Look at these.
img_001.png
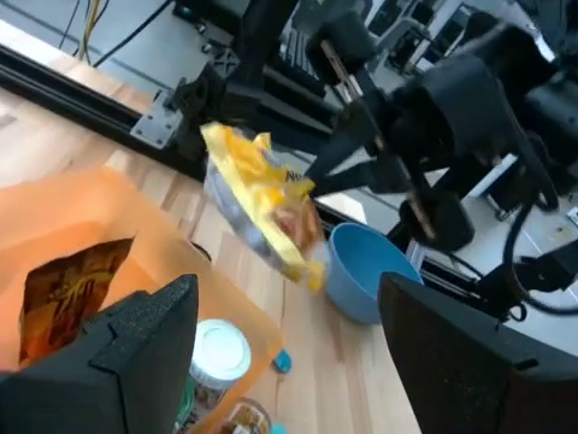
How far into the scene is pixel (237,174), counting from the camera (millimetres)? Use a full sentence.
Measured from the camera, pixel (237,174) is 236 millimetres away.
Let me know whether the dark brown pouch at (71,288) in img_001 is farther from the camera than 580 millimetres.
no
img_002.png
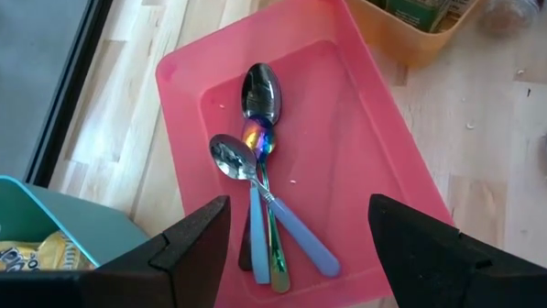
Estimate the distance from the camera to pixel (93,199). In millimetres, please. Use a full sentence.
Along the camera's viewing axis, pixel (93,199) is 351 millimetres out.
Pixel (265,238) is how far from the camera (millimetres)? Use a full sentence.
The range from the camera to pixel (265,238) is 273 millimetres.
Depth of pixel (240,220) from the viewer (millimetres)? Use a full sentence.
As far as I can tell, pixel (240,220) is 298 millimetres from the camera.
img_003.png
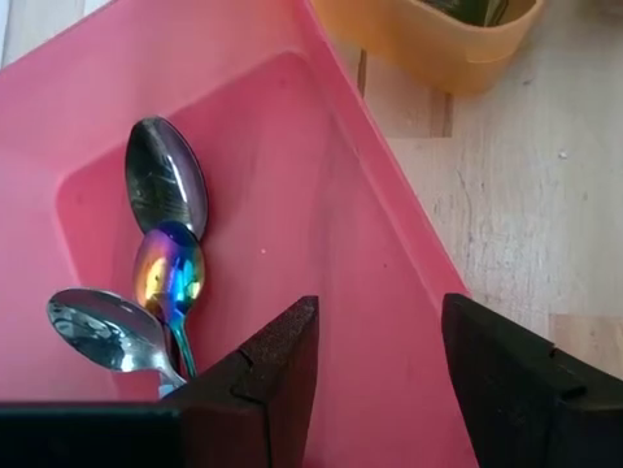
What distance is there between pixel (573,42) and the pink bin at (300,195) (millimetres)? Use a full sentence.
Measured point to point, pixel (573,42) and the pink bin at (300,195) are 148 millimetres apart.
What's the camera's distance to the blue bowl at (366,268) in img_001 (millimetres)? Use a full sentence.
The camera's distance to the blue bowl at (366,268) in img_001 comes out to 591 millimetres.
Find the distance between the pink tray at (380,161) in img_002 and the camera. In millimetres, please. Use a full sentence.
The distance from the camera to the pink tray at (380,161) in img_002 is 276 millimetres.
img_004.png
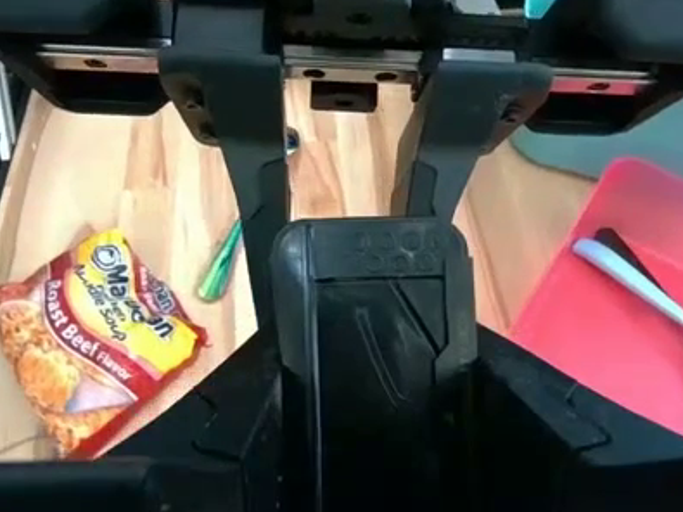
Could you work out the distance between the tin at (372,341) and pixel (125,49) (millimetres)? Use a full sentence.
The straight-line distance between the tin at (372,341) and pixel (125,49) is 108 millimetres.
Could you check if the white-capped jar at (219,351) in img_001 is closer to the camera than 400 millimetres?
yes
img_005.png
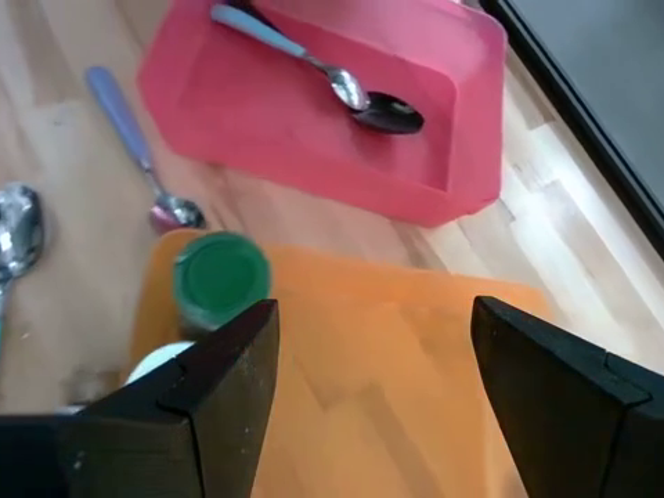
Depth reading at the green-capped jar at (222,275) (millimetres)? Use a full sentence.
The range from the camera to the green-capped jar at (222,275) is 208 millimetres.
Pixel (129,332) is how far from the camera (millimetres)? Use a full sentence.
From the lens, pixel (129,332) is about 289 millimetres away.
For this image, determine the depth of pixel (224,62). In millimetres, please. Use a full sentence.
Looking through the camera, pixel (224,62) is about 374 millimetres away.
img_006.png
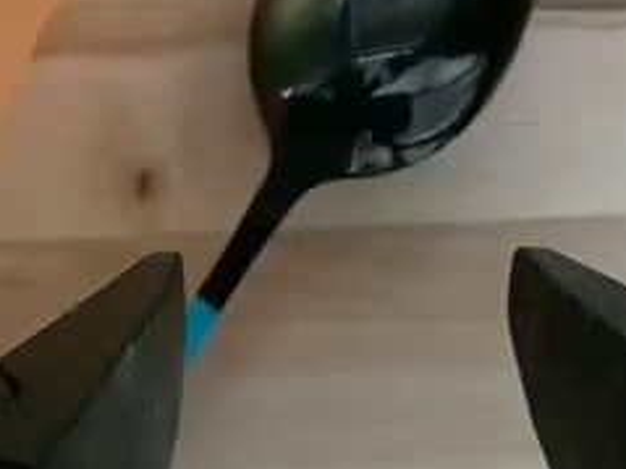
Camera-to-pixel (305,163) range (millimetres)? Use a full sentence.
The range from the camera to pixel (305,163) is 140 millimetres.
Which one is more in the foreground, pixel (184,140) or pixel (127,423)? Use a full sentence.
In the depth comparison of pixel (184,140) and pixel (127,423), the closer one is pixel (127,423).
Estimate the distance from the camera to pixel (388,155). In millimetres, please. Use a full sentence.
Seen from the camera, pixel (388,155) lies at a depth of 139 millimetres.
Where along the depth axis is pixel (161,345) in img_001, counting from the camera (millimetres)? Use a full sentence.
In camera coordinates, pixel (161,345) in img_001 has a depth of 73 millimetres.
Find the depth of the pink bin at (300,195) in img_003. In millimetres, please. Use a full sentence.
The depth of the pink bin at (300,195) in img_003 is 212 millimetres.
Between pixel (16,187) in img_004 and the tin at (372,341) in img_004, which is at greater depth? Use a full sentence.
Measured from the camera, the farther of pixel (16,187) in img_004 and the tin at (372,341) in img_004 is pixel (16,187) in img_004.
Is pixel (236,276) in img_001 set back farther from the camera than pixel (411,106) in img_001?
yes
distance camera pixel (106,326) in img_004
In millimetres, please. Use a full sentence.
Along the camera's viewing axis, pixel (106,326) in img_004 is 340 millimetres out.
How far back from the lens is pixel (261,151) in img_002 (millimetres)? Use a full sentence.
The scene depth at pixel (261,151) in img_002 is 290 millimetres.
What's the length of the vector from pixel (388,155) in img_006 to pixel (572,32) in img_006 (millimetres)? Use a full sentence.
The direct distance between pixel (388,155) in img_006 and pixel (572,32) in img_006 works out to 43 millimetres.
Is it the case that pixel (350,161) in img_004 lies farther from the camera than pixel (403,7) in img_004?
yes
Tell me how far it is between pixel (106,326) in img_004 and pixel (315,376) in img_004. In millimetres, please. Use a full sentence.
distance from pixel (106,326) in img_004 to pixel (315,376) in img_004 is roughly 293 millimetres
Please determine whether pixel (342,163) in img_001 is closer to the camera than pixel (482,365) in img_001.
no
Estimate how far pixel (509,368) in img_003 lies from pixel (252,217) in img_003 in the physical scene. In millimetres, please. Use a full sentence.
In the real scene, pixel (252,217) in img_003 and pixel (509,368) in img_003 are separated by 165 millimetres, point to point.
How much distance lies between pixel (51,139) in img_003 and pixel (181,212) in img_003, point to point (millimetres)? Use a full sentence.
The distance from pixel (51,139) in img_003 to pixel (181,212) in img_003 is 82 millimetres.
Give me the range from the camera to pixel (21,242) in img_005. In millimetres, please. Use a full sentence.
The distance between the lens and pixel (21,242) in img_005 is 277 millimetres.
